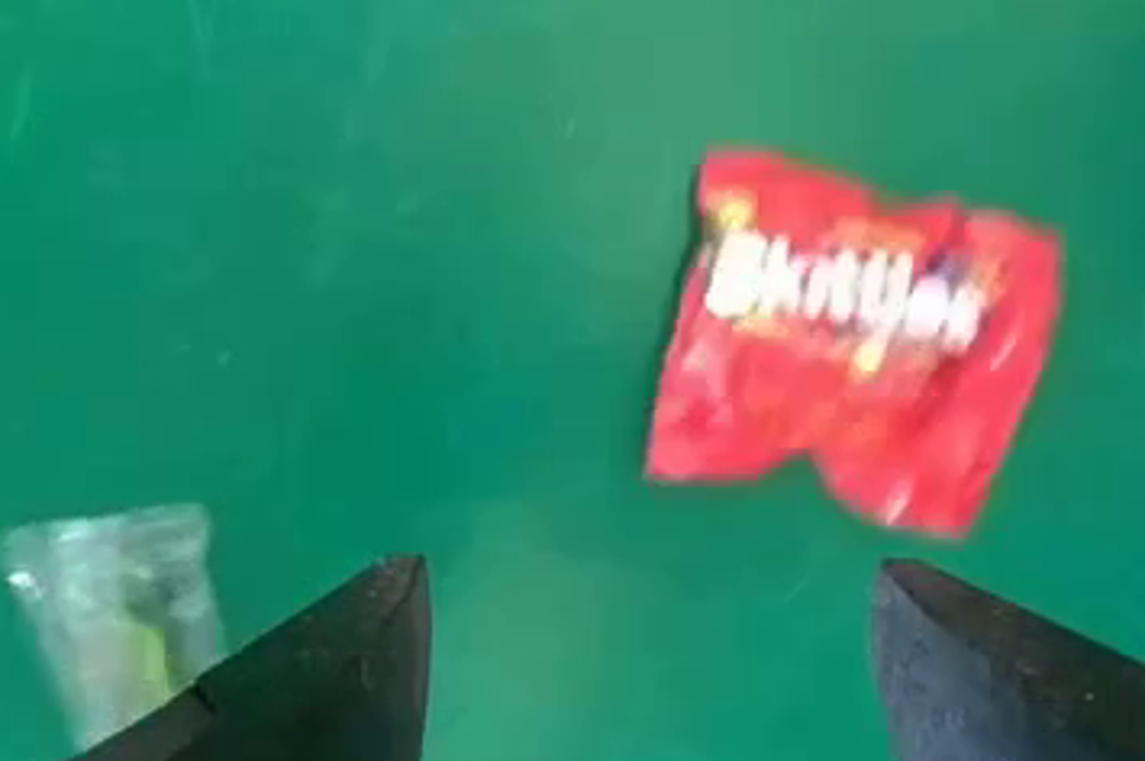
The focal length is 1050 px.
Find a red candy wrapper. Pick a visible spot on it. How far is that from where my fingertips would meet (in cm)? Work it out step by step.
Where the fingertips would meet: at (658, 603), depth ≈ 11.0 cm
Red candy wrapper: at (869, 307), depth ≈ 21.3 cm
Forward = object depth - fingertip depth = 21.3 - 11.0 = 10.3 cm
Right of the fingertips ≈ 5.3 cm
Down from the fingertips ≈ -4.2 cm
Distance = √(forward² + right² + down²) = √(10.3² + 5.3² + (-4.2)²) = 12.3 cm
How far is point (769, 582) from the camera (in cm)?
22.9
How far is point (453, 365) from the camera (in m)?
0.217
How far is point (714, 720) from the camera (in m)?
0.232
